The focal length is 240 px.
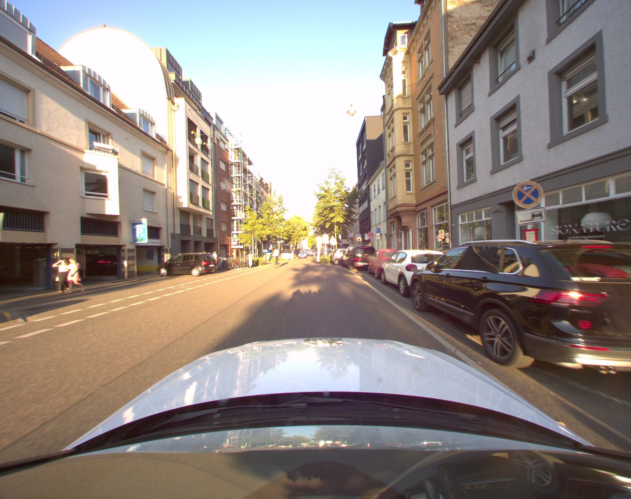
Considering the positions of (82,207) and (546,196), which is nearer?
(546,196)

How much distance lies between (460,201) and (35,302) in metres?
18.5

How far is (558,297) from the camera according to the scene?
2506mm

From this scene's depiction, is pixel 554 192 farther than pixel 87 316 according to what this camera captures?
Yes

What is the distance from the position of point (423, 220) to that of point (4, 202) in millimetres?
21701

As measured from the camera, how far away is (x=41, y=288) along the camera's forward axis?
1178cm

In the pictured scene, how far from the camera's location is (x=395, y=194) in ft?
59.8

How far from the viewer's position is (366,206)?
1350 inches

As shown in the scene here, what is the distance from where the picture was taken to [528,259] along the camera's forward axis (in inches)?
115

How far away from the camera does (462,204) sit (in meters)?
11.4

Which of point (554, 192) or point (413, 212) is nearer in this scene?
point (554, 192)

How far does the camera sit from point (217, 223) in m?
29.9

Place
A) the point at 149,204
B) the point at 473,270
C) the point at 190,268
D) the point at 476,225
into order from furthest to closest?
the point at 149,204 > the point at 190,268 > the point at 476,225 > the point at 473,270

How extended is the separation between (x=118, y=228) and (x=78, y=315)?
36.9 feet

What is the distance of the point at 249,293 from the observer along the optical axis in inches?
338

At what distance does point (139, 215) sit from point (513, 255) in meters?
21.1

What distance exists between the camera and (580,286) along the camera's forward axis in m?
2.50

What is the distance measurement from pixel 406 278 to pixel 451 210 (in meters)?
7.33

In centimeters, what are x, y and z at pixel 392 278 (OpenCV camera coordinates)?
(268, 110, 873)

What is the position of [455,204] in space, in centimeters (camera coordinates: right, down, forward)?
(688, -217, 1196)

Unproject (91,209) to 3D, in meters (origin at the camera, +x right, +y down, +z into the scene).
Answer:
(-12.92, -2.14, 13.35)

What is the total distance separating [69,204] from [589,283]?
18901mm

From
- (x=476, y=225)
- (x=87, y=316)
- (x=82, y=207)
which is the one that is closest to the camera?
(x=87, y=316)
